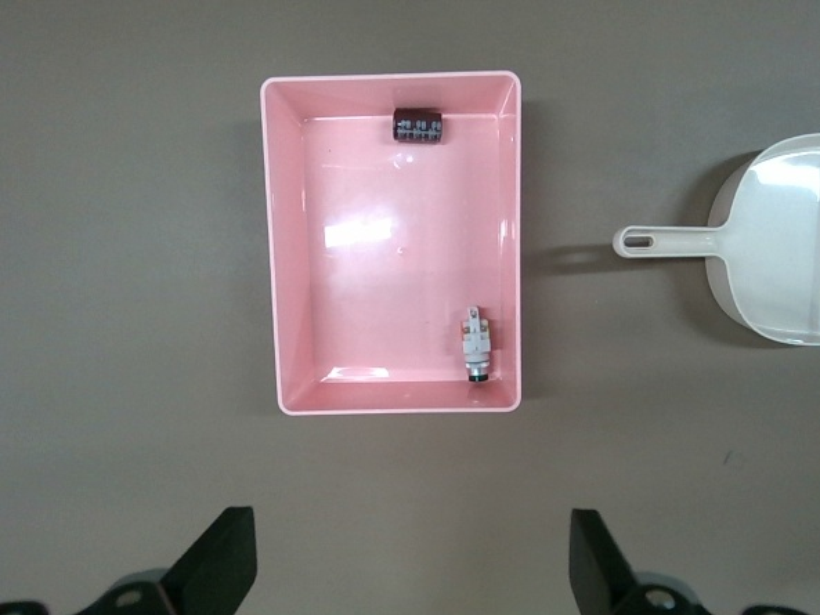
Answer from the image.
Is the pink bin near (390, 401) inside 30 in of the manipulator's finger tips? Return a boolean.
True
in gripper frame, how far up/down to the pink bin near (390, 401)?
1.5 in down
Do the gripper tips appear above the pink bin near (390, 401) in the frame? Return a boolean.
False
